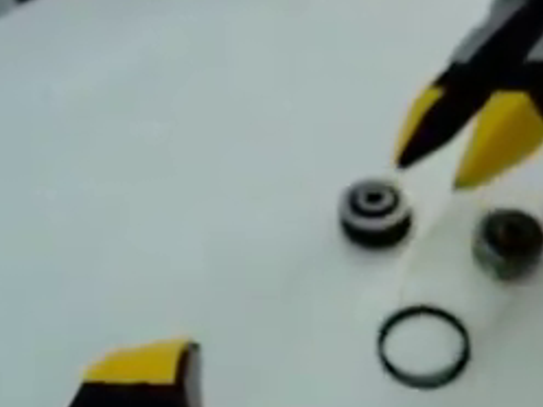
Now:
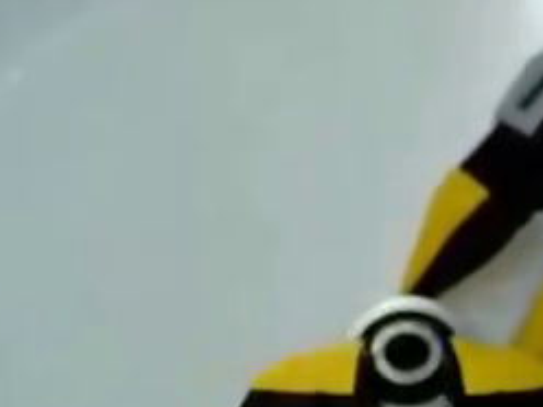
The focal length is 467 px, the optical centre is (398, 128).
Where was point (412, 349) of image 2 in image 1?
[379, 194]
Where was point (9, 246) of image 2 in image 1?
[128, 161]
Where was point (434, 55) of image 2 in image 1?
[416, 68]
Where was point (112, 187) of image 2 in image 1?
[205, 130]
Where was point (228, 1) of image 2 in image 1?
[276, 22]
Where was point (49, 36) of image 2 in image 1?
[130, 34]
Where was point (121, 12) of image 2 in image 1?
[191, 22]
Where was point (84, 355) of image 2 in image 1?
[189, 212]
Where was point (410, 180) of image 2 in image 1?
[390, 133]
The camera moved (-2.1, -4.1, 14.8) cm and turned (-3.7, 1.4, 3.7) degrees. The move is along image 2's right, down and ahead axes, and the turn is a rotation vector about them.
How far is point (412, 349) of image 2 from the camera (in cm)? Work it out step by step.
Match in image 1: (379, 194)
Lens distortion: too large to triangulate
Estimated depth ≈ 12.6 cm
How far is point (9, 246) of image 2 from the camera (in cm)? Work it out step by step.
Match in image 1: (128, 161)
Lens distortion: too large to triangulate
Estimated depth ≈ 17.1 cm
